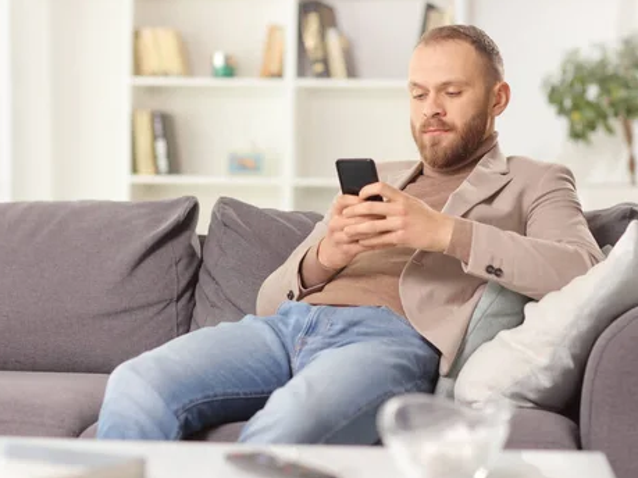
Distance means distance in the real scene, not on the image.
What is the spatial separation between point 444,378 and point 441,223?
290 mm

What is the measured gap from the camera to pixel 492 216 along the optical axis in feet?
7.67

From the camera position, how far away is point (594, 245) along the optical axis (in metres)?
2.26

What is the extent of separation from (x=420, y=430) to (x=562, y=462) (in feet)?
0.78

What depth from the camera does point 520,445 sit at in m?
1.99

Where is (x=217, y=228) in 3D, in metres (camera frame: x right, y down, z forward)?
(-0.22, -0.02, 2.78)

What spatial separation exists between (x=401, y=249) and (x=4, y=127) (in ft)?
9.30

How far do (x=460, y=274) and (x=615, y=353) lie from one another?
430mm

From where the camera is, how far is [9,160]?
487cm

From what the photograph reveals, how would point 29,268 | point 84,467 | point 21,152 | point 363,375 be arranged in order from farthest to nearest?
point 21,152
point 29,268
point 363,375
point 84,467

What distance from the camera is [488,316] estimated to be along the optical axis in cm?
225

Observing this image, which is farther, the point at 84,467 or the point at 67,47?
the point at 67,47

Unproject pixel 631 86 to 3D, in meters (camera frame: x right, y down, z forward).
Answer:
(1.15, -0.56, 4.64)

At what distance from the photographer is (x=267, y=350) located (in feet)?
7.20

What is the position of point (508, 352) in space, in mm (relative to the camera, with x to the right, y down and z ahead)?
(315, 189, 2101)

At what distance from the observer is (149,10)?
5257 millimetres

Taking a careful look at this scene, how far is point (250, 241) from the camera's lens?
8.97 ft

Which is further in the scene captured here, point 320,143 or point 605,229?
point 320,143

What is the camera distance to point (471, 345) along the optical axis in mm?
2239

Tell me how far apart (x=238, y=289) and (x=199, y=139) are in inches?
106

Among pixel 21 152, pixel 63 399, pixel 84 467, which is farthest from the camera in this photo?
pixel 21 152

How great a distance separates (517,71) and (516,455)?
3.79m

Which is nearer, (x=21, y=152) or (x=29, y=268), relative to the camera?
(x=29, y=268)
